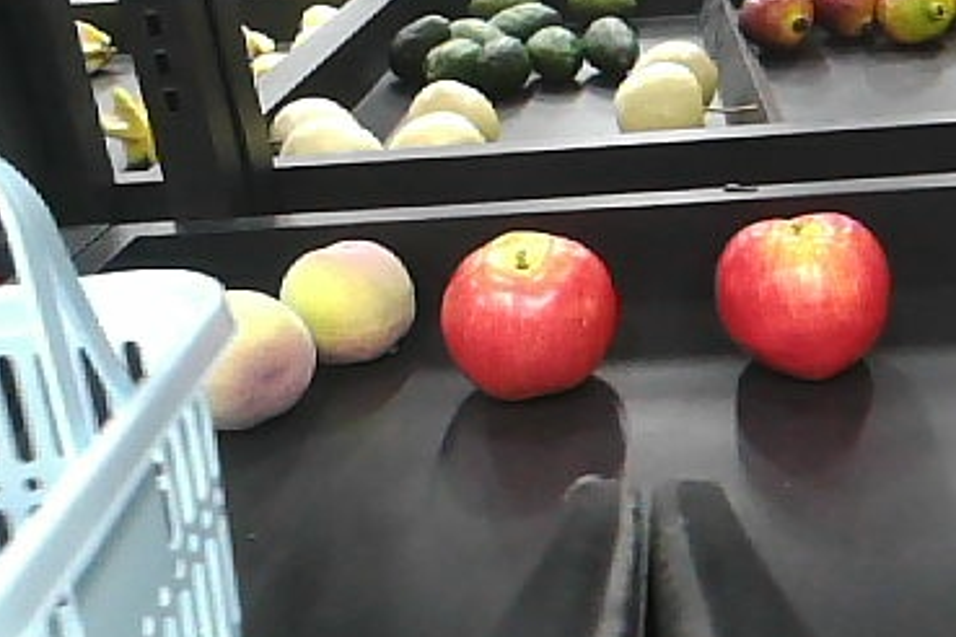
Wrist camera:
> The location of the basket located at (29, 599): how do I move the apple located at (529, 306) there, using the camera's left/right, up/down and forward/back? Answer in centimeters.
8.5cm left; 5.4cm down; 38.6cm back
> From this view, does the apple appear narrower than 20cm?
yep
